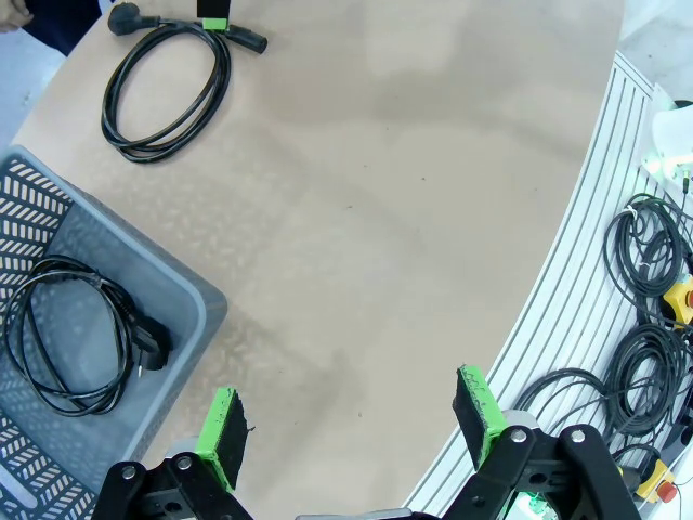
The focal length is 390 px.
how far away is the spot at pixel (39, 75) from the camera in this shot 1093 mm.
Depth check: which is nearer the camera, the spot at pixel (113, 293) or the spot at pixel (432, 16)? The spot at pixel (113, 293).
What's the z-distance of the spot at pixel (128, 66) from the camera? 340 mm.
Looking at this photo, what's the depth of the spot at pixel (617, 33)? 424 mm.
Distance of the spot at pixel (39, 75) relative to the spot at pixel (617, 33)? 1842 mm.
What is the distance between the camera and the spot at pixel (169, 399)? 254 mm.
